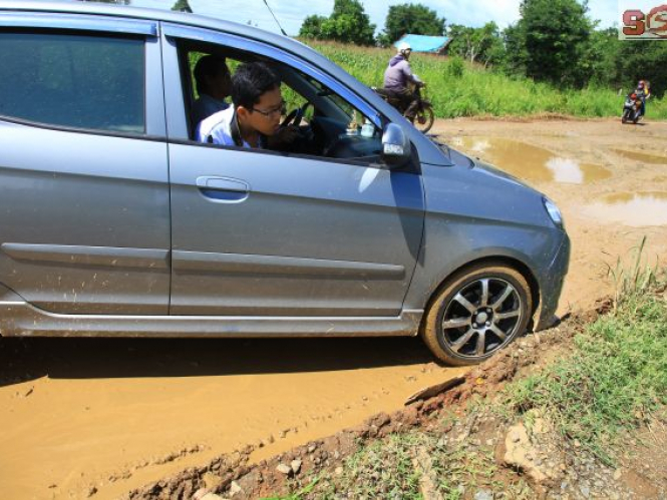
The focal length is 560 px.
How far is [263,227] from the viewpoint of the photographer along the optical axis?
2856mm

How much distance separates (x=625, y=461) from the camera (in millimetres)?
2555

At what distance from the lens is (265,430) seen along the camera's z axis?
9.54 ft

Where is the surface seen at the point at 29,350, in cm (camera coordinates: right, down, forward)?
(-182, 60, 338)

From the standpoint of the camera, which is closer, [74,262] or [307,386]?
[74,262]

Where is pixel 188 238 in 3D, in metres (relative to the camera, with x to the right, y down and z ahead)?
(-0.72, -0.05, 2.80)

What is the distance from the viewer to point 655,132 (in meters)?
17.0

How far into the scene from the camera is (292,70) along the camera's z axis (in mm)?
3047

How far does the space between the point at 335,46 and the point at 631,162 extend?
23438 millimetres

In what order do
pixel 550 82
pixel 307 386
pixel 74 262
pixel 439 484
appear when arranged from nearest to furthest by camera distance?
pixel 439 484 < pixel 74 262 < pixel 307 386 < pixel 550 82

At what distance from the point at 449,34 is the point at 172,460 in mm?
81871

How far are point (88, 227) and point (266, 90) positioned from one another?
1133 mm

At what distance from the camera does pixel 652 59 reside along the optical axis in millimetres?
35884

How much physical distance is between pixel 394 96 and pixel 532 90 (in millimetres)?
11998

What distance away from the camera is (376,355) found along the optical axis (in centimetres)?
369

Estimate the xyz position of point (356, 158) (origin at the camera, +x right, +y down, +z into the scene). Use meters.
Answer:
(0.12, -0.49, 3.02)

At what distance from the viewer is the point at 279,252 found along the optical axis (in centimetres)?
293

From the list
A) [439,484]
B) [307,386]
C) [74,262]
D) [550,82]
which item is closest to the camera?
[439,484]

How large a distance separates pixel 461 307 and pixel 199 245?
1.60 metres

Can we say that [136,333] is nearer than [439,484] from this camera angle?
No

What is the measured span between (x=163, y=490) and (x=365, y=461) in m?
0.83

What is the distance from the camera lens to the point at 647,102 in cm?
2584
